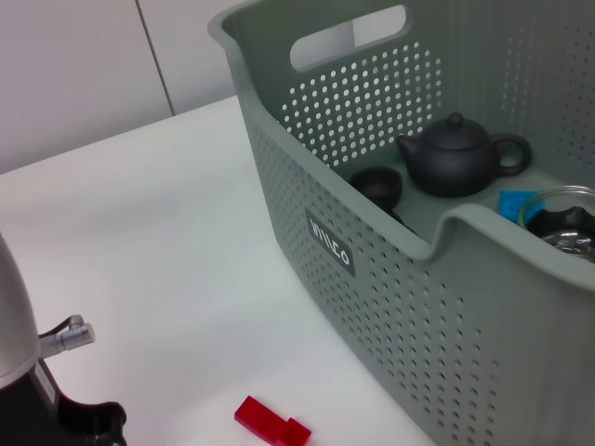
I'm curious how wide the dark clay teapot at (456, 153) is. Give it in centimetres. About 9.4cm.
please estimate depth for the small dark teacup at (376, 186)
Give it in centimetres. About 51.0cm.
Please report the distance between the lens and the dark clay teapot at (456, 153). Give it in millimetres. About 484mm.
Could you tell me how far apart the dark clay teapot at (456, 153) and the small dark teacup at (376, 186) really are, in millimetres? About 74mm.
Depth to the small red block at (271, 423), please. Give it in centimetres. About 35.3cm.
